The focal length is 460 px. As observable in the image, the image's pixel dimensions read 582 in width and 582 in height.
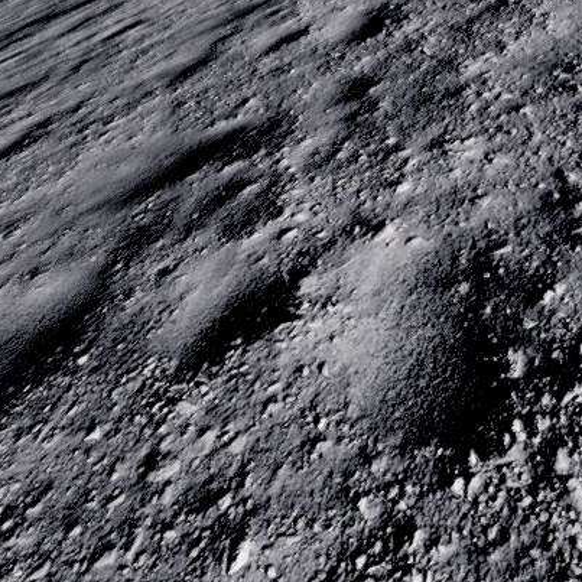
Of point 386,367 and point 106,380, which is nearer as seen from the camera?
point 386,367

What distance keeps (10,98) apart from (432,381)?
26.6ft

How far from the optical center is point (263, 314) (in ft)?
6.97

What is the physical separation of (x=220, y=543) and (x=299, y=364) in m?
0.69

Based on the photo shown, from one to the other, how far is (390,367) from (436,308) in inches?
12.8

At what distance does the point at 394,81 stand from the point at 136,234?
85.1 inches

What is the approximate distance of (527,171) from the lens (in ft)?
7.23

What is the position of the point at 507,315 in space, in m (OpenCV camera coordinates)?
(0.81, 0.09, 1.65)

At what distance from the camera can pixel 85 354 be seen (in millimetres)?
2373

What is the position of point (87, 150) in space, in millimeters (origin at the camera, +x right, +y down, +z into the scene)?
(-1897, -1310, 4699)

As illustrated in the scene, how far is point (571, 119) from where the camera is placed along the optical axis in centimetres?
239

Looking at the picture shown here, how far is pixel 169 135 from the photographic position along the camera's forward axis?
4.26 metres

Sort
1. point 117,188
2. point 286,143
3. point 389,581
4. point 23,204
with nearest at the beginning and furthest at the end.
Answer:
1. point 389,581
2. point 286,143
3. point 117,188
4. point 23,204

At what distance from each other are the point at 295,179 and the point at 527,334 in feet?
5.86

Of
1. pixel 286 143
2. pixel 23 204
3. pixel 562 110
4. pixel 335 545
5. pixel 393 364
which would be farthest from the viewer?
pixel 23 204

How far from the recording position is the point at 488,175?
7.50 ft

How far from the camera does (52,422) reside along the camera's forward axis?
2.10 metres

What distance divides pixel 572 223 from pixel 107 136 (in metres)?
4.35

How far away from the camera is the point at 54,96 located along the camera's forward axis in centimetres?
677

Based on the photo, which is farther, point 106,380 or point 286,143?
point 286,143

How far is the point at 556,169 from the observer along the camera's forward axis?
7.02ft

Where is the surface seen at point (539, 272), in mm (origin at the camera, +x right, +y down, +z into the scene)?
(985, -72, 1739)

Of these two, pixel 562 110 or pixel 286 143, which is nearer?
pixel 562 110
